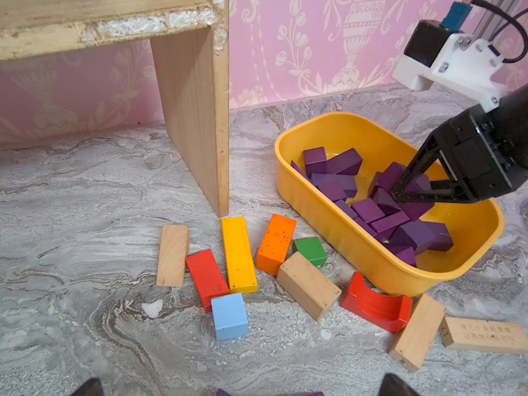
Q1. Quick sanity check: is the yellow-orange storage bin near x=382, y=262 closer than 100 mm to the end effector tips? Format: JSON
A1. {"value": false}

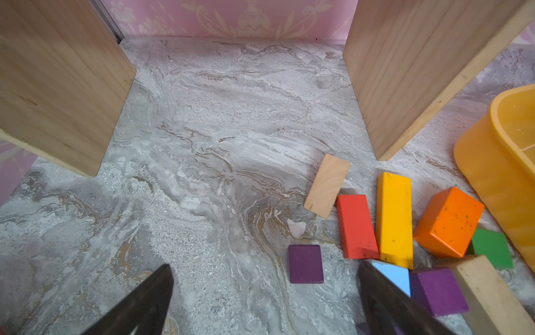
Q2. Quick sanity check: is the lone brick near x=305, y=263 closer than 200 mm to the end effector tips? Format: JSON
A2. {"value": true}

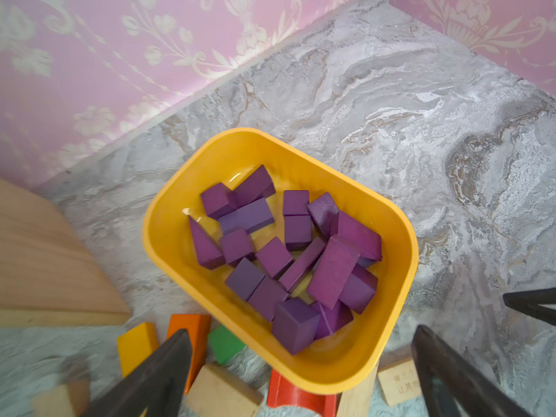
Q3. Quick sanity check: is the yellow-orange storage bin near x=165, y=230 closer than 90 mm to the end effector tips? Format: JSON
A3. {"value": false}

